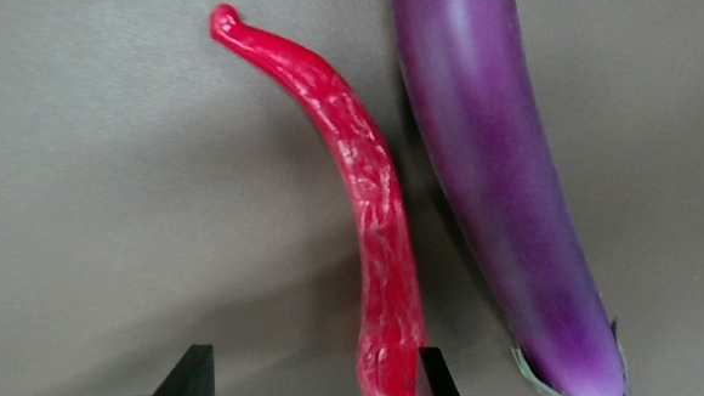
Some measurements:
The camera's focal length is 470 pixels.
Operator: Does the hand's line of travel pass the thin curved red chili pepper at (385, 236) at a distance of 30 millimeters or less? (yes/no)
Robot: no
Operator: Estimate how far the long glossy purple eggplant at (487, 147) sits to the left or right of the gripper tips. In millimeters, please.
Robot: Just about 57 millimeters to the right.
